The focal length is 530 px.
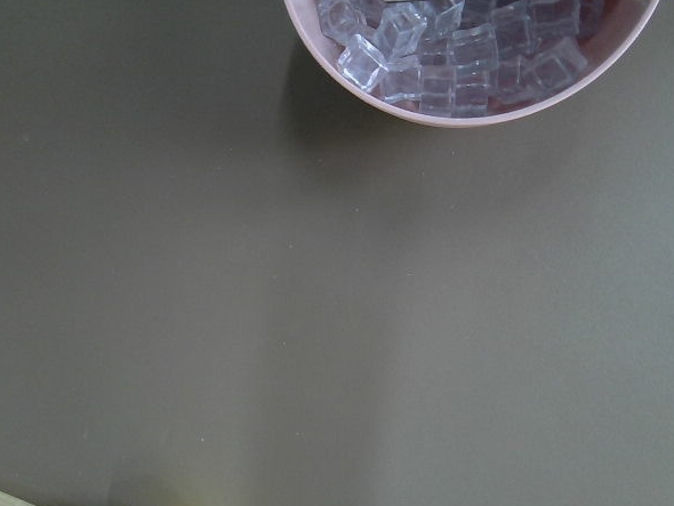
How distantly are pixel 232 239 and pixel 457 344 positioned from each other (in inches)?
6.95

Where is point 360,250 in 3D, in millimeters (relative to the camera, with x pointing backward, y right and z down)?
(-372, 17, -2)

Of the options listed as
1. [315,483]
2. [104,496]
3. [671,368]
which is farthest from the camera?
[104,496]

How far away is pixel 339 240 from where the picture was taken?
0.37 meters

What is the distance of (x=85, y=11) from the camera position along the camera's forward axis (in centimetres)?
40.2

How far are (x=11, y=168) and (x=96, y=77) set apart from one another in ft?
0.32

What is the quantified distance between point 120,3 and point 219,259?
0.21 meters

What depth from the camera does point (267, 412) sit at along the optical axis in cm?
38.3

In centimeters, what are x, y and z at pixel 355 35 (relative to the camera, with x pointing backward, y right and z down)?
(-31.1, 1.1, -12.8)

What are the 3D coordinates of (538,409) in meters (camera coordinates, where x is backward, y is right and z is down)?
(-0.354, 0.136, 0.106)

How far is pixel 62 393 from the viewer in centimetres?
40.8

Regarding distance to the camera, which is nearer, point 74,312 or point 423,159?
point 423,159

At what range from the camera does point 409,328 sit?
36.7 centimetres

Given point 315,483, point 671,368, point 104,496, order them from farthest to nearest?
point 104,496 → point 315,483 → point 671,368

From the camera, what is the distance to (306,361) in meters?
0.38

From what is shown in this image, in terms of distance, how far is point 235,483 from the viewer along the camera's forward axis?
38.7cm

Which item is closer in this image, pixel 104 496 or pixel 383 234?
pixel 383 234

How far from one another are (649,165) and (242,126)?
27.7 centimetres

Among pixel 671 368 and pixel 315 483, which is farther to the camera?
pixel 315 483

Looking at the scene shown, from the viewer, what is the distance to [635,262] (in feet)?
1.13

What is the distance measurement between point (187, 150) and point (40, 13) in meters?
0.16

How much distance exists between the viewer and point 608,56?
0.855ft

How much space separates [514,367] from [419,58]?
0.21 m
